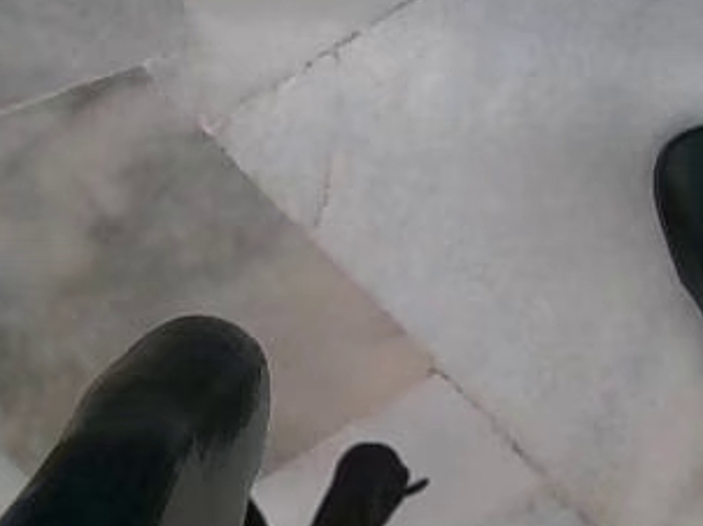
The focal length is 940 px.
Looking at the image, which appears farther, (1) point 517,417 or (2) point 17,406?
(2) point 17,406

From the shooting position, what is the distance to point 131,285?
0.67 meters

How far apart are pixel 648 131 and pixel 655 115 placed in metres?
0.01

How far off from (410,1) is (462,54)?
1.79 inches

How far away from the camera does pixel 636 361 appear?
0.60 meters

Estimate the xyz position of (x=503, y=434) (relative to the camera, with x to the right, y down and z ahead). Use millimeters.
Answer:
(105, 117, 629)

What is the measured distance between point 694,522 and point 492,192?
26.3 centimetres

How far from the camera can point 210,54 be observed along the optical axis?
629mm

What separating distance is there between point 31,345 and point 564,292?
382 mm

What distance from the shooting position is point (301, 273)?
0.64 m

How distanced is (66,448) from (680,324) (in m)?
0.57

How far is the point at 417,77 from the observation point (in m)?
0.60

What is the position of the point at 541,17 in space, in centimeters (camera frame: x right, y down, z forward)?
(11.8, -15.1, 58.2)

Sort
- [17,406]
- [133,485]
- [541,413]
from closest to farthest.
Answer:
[133,485]
[541,413]
[17,406]

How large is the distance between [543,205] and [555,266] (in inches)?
1.57

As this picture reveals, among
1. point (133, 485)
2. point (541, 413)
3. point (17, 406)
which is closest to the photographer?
point (133, 485)

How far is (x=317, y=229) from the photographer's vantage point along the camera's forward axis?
0.64 m

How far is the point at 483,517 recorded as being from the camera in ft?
2.11

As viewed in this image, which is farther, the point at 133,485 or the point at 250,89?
the point at 250,89

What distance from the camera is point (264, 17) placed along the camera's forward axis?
0.62 meters

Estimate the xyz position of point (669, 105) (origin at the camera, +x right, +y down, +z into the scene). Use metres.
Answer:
(0.198, -0.097, 0.573)

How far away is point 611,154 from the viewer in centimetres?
58.5

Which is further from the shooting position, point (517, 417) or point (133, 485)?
point (517, 417)
